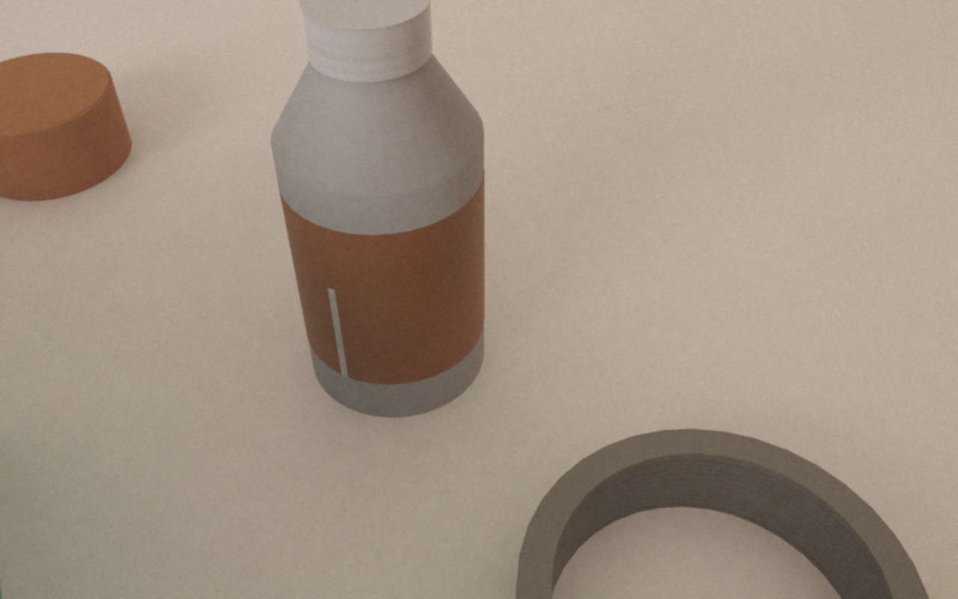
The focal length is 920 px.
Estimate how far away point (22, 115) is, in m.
0.337
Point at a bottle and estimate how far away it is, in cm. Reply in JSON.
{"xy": [384, 209], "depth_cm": 22.0}
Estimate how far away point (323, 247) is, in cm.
23.2
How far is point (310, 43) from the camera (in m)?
0.211
